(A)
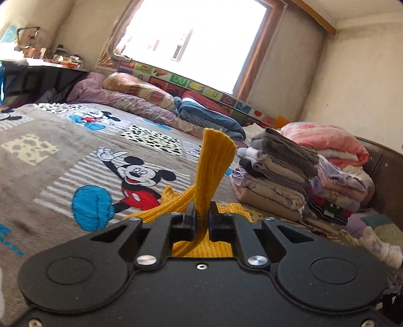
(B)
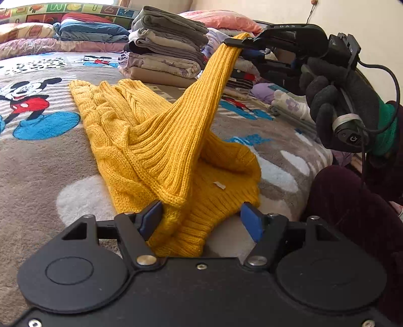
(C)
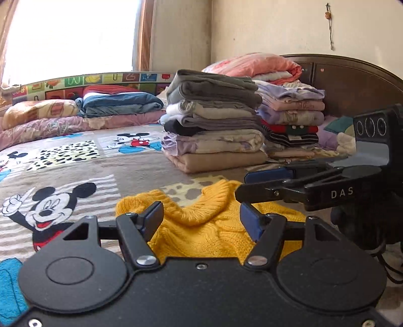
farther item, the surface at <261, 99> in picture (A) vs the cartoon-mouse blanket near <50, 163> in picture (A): The surface at <261, 99> in picture (A)
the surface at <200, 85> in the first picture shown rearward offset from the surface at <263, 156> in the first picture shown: 1143 millimeters
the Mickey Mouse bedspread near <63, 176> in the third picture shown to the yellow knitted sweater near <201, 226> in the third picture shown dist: 400 millimeters
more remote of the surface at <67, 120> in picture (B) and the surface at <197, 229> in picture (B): The surface at <67, 120> in picture (B)
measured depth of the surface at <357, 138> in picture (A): 1142 millimeters
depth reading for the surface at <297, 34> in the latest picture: 1079 millimeters
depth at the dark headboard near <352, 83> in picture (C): 797 millimeters
